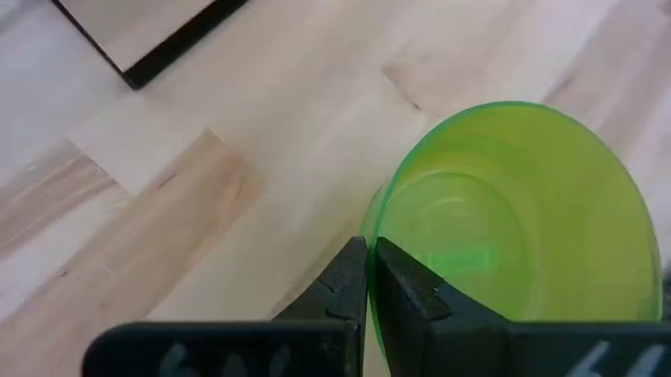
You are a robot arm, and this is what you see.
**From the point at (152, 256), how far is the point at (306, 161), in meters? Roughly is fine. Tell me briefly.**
Around 0.09 m, point to point.

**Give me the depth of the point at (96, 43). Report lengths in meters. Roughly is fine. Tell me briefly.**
Depth: 0.17 m.

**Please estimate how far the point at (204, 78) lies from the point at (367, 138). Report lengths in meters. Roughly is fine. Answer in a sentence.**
The distance is about 0.09 m.

